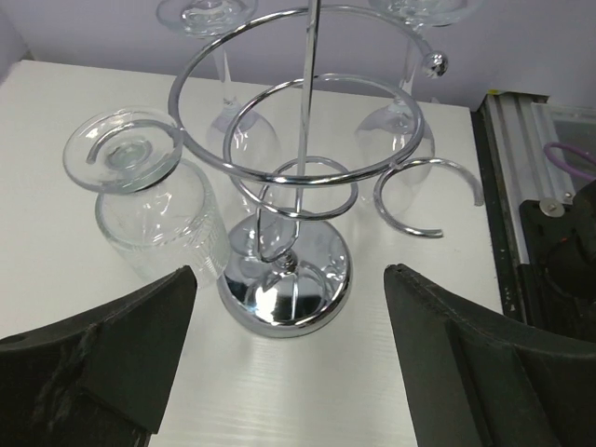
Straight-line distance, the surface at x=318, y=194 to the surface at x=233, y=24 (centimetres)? 24.2 cm
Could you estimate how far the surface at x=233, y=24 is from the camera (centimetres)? 24.5 cm
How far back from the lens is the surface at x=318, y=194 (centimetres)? 45.6 cm
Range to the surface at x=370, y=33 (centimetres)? 50.9 cm
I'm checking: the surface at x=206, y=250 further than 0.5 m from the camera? no
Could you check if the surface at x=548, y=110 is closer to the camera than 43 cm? no
